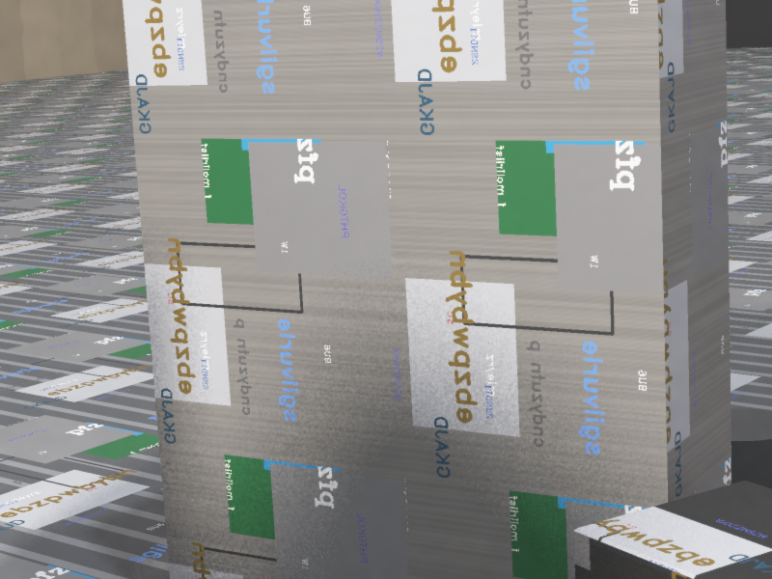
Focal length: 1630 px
Tell me the distance from the viewpoint to the point at x=628, y=500. In inches, please. Spell it out. Answer: nineteen inches
The point at x=720, y=413 and the point at x=78, y=541: distance in inches? Spell it out. Answer: twelve inches
Tell me the distance between the camera and the point at x=703, y=193. In inches, please. Spell it out. Answer: nineteen inches
Tell me how far into the scene the point at x=720, y=413 sits, measured from the camera. In inches, please. Spell it out. Answer: twenty inches
